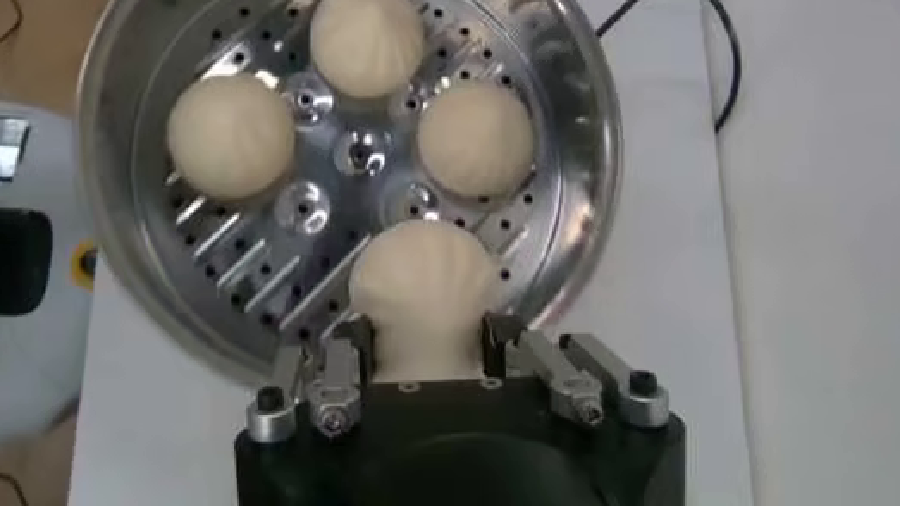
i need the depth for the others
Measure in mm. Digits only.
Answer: 323
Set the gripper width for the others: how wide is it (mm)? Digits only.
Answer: 73
